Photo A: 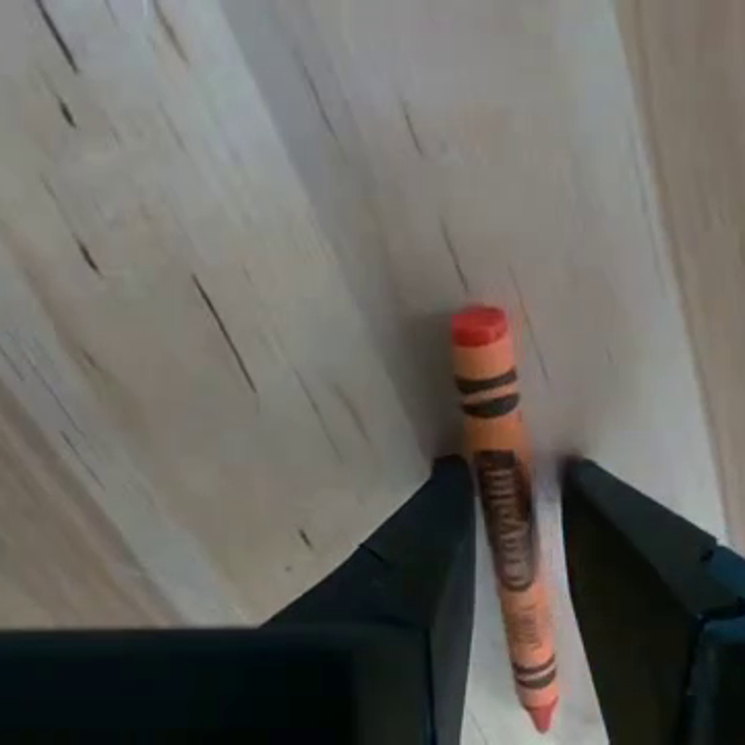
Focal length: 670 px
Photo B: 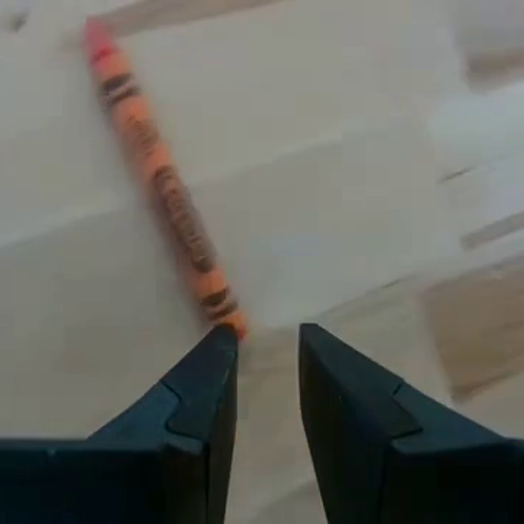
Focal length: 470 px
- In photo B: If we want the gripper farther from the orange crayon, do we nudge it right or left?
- Right.
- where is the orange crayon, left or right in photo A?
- Right.
